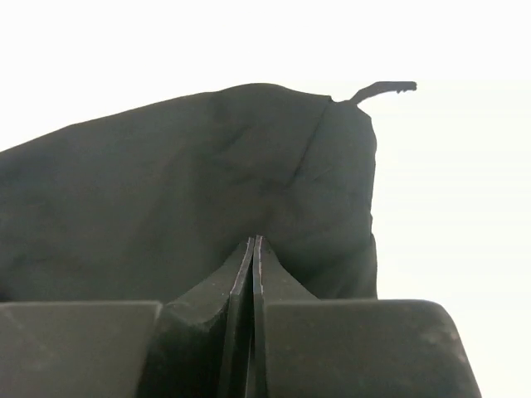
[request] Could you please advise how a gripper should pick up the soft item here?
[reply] Pinch a corner or edge of the fabric gently and lift it slowly so that it doesn't slip or bunch up.
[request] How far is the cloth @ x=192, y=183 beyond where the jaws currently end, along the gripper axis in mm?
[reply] 57 mm
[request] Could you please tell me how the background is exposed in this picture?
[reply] The background is very bright and looks washed out to almost pure white.
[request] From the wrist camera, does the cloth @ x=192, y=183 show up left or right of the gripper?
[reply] Left
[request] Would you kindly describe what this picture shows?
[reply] A dark piece of fabric with a small strip sticking out from its upper right corner lies against a plain white background, with dark gripper fingers in the foreground.
